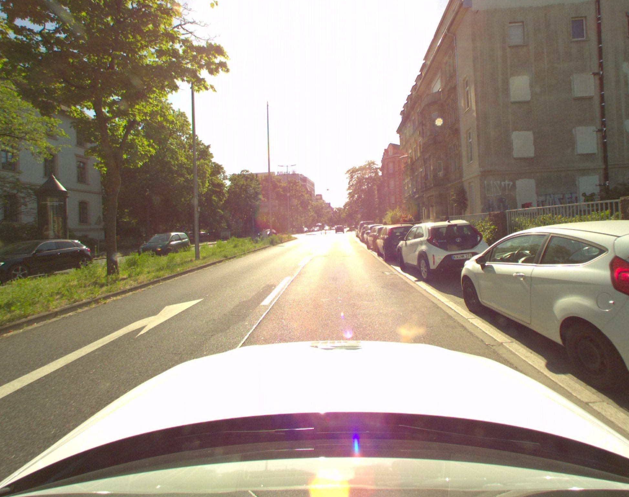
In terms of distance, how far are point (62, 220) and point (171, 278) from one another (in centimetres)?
1603

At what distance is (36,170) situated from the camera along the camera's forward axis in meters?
28.7

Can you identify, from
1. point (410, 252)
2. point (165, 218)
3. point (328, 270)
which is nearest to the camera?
point (410, 252)

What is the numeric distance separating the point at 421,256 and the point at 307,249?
42.1 feet

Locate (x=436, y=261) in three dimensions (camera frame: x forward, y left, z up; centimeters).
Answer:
(776, -308, -32)

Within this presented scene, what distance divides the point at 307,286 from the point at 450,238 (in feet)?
12.5

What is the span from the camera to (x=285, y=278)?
937 cm

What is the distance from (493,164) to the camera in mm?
19487

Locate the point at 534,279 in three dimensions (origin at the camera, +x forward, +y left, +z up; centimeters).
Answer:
(352, -254, -35)

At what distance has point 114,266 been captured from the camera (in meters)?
10.8

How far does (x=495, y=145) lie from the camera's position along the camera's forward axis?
19394 mm

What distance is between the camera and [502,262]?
4.31 metres

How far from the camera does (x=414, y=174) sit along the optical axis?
39.1 m

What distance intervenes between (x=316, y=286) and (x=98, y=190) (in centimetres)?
3712

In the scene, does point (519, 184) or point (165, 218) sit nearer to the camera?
point (519, 184)

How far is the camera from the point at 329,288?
7679 mm

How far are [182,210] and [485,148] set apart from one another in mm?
36630

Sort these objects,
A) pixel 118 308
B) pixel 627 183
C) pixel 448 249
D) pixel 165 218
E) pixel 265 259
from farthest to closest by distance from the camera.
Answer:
pixel 165 218, pixel 627 183, pixel 265 259, pixel 448 249, pixel 118 308

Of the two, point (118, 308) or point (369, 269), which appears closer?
point (118, 308)

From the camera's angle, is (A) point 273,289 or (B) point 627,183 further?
(B) point 627,183

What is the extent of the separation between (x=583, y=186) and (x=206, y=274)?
22834mm

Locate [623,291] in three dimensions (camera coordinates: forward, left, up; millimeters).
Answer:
(2518, -2581, -357)

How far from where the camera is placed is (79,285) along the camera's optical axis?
806cm
